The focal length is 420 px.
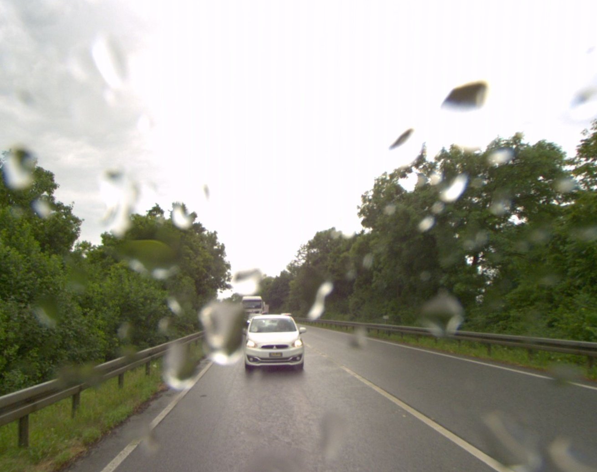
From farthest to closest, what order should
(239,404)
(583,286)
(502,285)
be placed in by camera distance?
(502,285) → (583,286) → (239,404)

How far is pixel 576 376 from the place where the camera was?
9.36m

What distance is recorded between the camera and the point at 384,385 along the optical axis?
885 centimetres

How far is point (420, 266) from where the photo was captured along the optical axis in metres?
25.2

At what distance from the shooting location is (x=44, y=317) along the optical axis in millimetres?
8688

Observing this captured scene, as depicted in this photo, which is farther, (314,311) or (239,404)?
(314,311)

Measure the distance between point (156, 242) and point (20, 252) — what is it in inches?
694

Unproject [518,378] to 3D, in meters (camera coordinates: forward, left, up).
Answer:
(9.54, -4.99, -3.28)

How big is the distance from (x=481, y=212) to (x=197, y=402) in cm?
1739

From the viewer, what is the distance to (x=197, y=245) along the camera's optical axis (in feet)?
102

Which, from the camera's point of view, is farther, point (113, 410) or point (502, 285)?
point (502, 285)

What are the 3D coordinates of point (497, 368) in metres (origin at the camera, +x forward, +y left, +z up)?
(11.10, -5.26, -3.56)

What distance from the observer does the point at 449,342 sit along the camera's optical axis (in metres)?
18.3

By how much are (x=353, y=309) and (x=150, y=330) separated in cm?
2891

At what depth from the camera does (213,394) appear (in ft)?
26.3

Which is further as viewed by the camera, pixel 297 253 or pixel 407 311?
pixel 297 253

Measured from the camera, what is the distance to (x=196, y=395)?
26.2 ft

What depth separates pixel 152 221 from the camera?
1178 inches

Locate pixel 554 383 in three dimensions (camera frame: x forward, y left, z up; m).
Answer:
(8.89, -5.40, -3.15)

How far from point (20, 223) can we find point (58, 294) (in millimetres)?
3530

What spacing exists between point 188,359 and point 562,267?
1366 centimetres

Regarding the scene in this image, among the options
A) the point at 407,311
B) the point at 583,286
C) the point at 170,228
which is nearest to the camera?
the point at 583,286

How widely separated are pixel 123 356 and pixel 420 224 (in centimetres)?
1459
